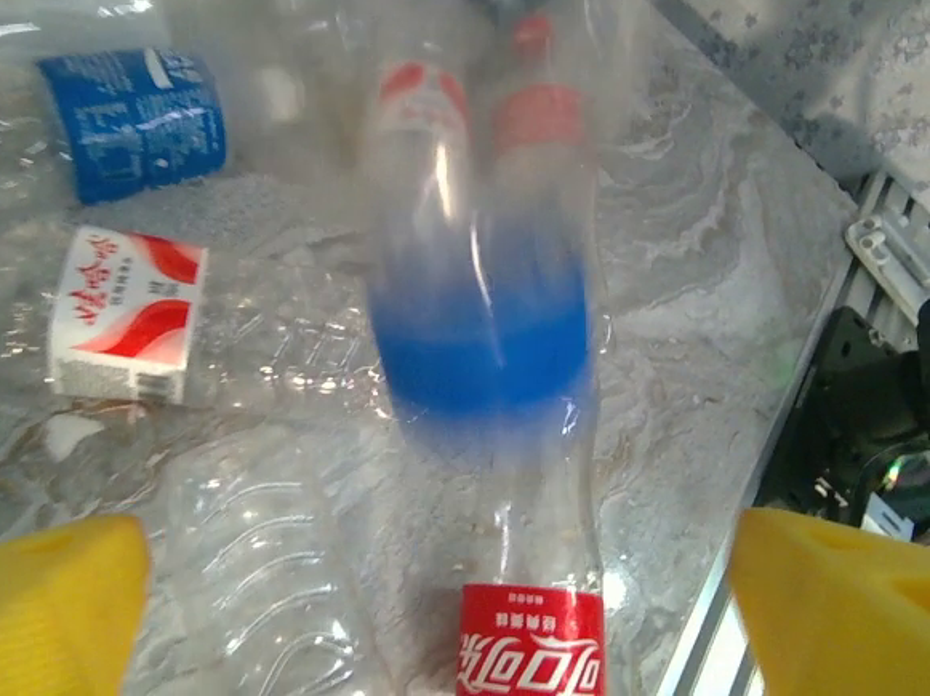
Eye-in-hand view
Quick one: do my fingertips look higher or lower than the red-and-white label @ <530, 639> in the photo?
In the photo, the fingertips appear higher than the red-and-white label @ <530, 639>.

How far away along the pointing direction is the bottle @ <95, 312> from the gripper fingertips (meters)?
Still 0.136 meters.

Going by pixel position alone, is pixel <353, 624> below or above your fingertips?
In the image, pixel <353, 624> is below the fingertips.

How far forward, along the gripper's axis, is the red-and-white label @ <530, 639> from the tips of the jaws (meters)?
0.098 meters in the pointing direction.

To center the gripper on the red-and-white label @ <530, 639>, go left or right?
My answer: right.

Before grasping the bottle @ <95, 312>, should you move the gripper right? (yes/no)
no

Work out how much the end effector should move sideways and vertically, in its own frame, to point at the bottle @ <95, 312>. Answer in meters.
It's 0.124 meters left and 0.027 meters down.

